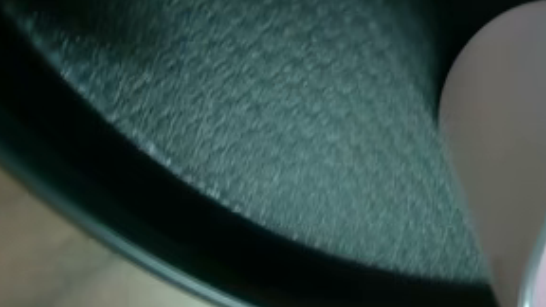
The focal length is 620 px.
Input: Measure the straight-line distance from the spot at pixel column 146, row 2 to the spot at pixel column 194, row 222. Answer in cm.
Output: about 5.5cm
Input: Need depth of the spot at pixel column 146, row 2 from the camera. Answer in cm.
Output: about 14.7cm
Input: How much distance separates the camera from the spot at pixel column 194, row 222 in cm?
Output: about 16.3cm
Input: I want the one farther from the camera, the spot at pixel column 482, row 165 or the spot at pixel column 127, row 241.
Output: the spot at pixel column 127, row 241
Input: From the camera, how far is the spot at pixel column 33, row 296 in cm?
Output: about 18.2cm
Input: When you look at this picture and think about how far things are from the camera, which would you say is nearer, the spot at pixel column 505, row 294 or the spot at pixel column 110, row 275?
Output: the spot at pixel column 505, row 294
